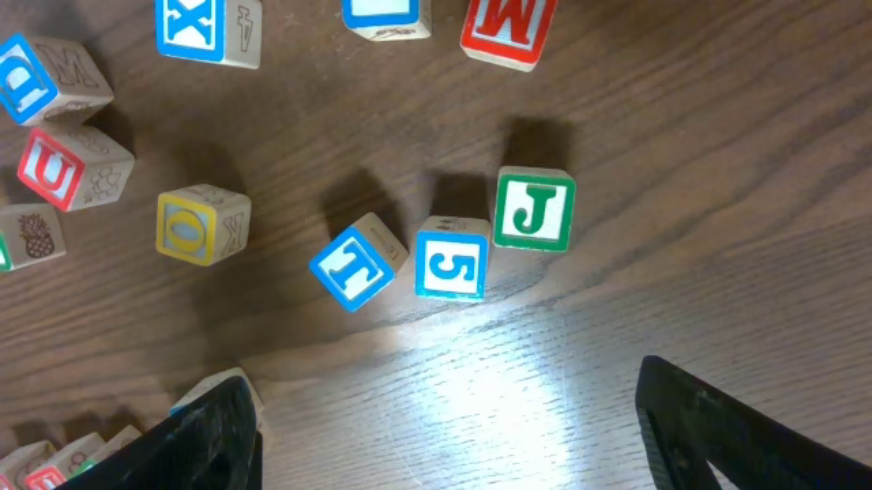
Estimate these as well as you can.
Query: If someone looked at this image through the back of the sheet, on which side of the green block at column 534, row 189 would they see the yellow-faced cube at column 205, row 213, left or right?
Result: right
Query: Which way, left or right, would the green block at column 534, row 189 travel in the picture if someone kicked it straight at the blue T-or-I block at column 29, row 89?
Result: left
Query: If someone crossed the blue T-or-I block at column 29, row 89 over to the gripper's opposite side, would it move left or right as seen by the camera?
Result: right
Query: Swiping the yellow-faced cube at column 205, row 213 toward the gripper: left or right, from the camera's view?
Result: right
